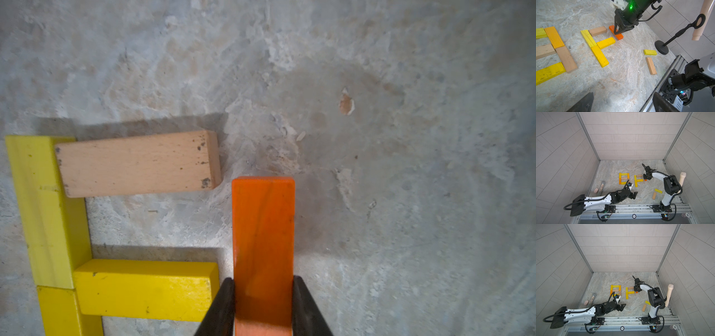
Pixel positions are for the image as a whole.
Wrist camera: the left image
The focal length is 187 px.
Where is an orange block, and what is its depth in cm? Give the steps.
Location: (263, 232)
Edge pixels: (232, 255), (293, 255)
Size in the image = 293 - 232 = 61 px
Actual size ~ 2.7 cm
Distance = focal length * actual size / size in the image = 187 * 2.7 / 61 = 8.3 cm
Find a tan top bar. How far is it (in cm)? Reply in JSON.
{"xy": [136, 164], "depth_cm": 10.4}
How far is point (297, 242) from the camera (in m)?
0.118
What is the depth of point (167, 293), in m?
0.116
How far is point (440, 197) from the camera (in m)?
0.107
